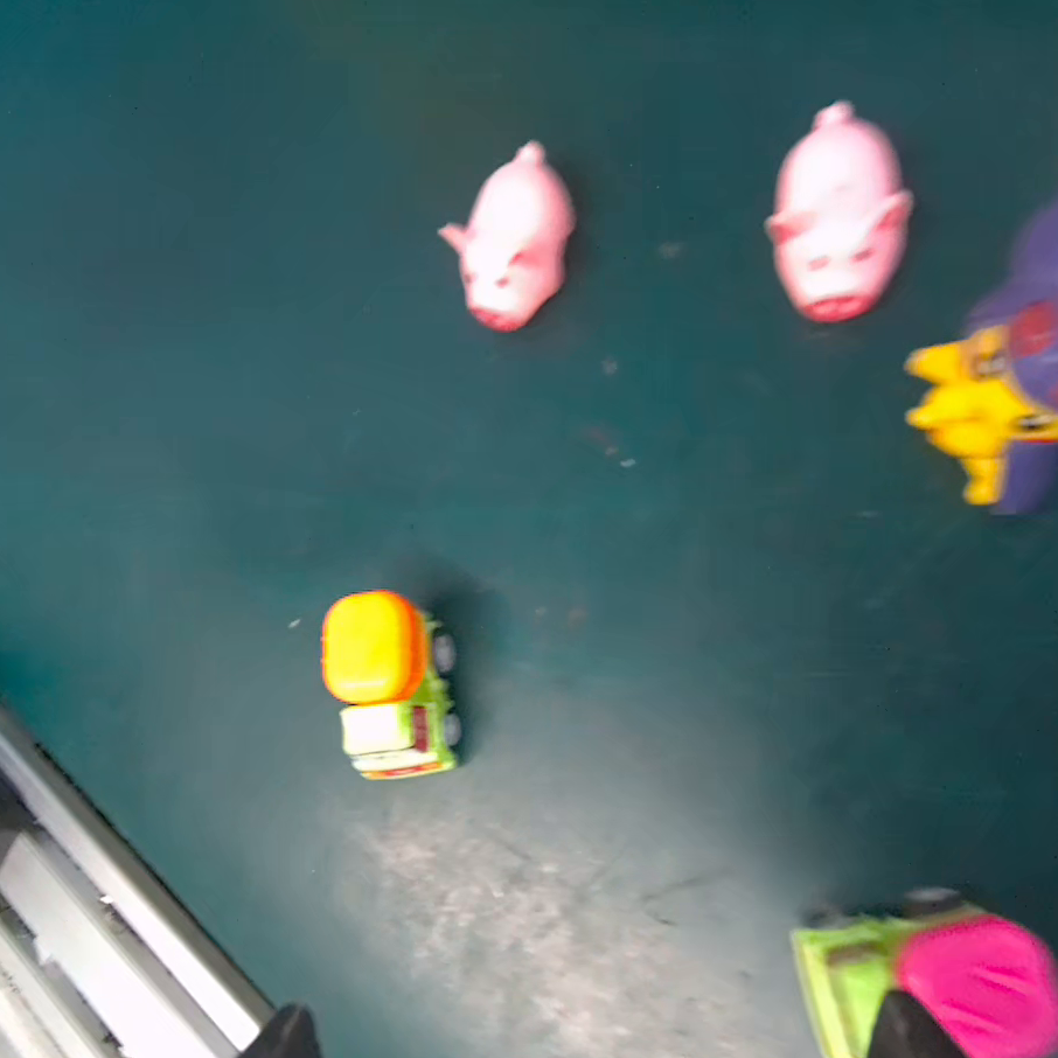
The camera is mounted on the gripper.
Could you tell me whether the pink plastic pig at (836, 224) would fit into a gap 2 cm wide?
no
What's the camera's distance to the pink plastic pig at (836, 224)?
20.9 cm, roughly.
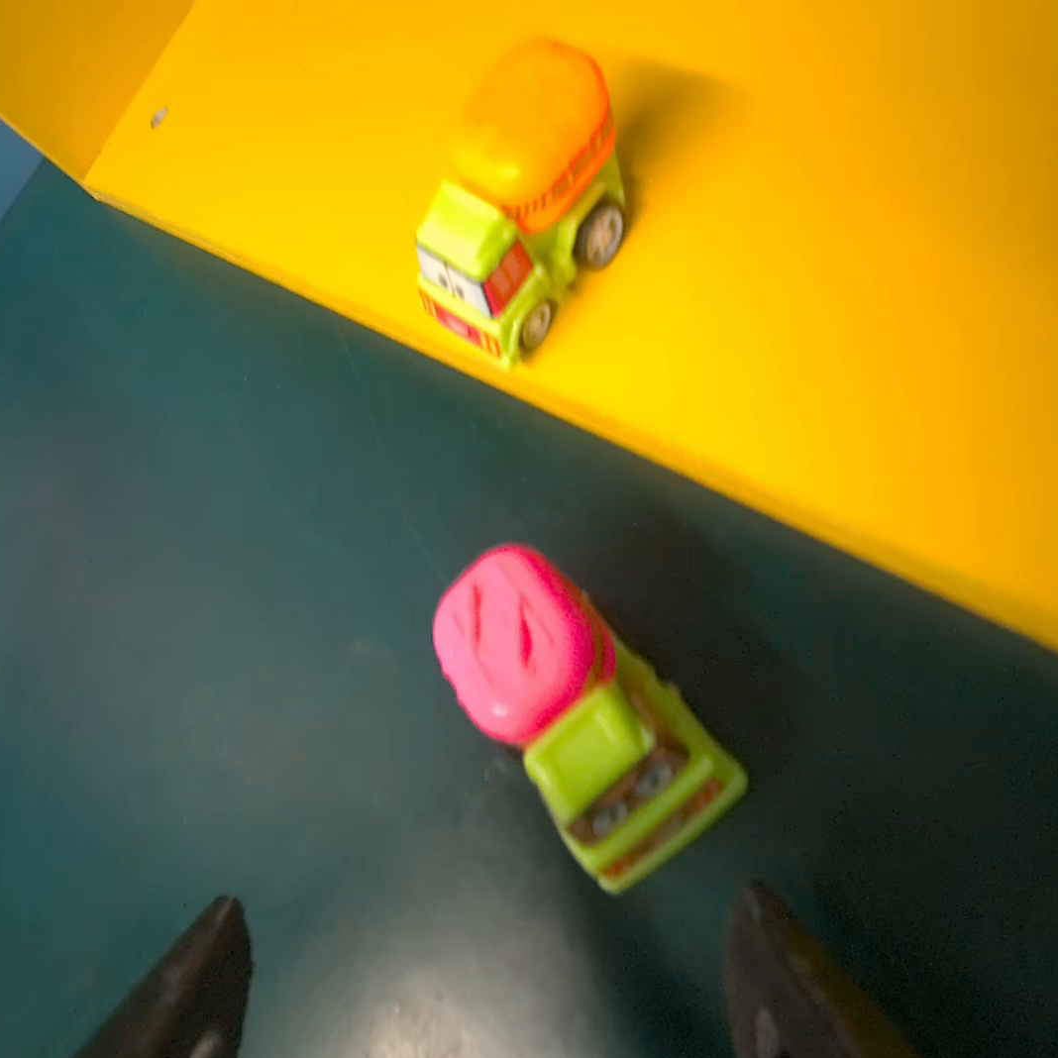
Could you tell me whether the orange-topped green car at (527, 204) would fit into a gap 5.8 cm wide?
yes
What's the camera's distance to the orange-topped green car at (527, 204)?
12.7 cm, roughly.
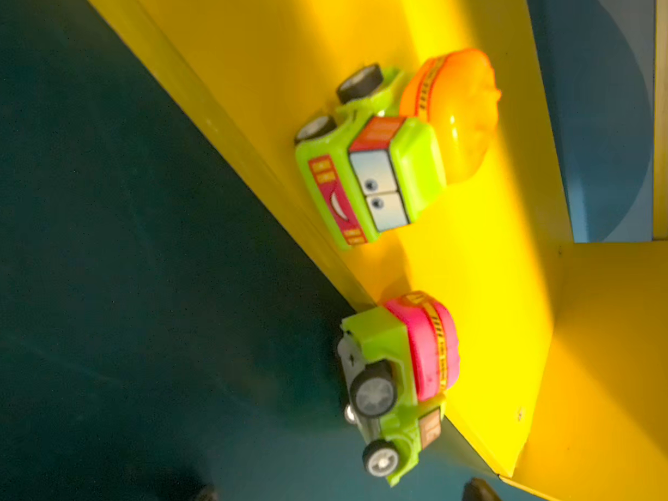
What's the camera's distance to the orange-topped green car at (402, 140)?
7.6 cm, roughly.
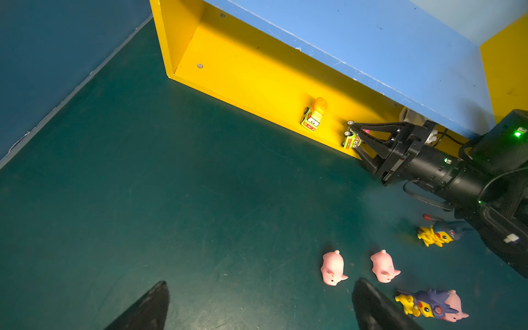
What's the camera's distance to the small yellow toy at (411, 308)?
29.9 cm, roughly.
